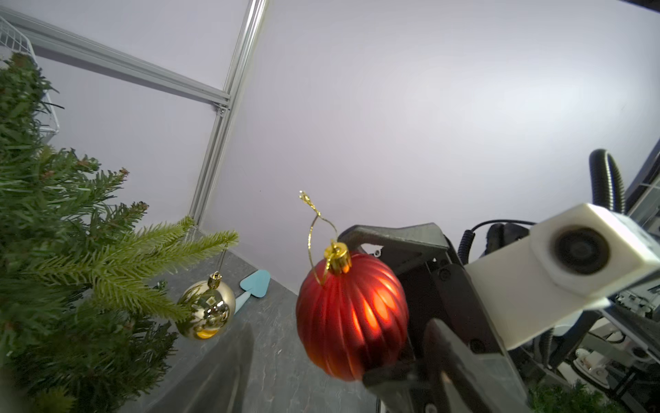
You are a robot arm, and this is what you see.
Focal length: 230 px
The shiny gold ornament at (209,300) stays where it is. Does the ribbed red ornament at (351,314) need to be moved left or right to reach it?
=> left
Would a finger opening of 2.3 centimetres be wide enough for the ribbed red ornament at (351,314)? Return a boolean.
=> false
To get the shiny gold ornament at (209,300) over to the ribbed red ornament at (351,314), would it have to move closer to the camera or farther from the camera?
=> closer
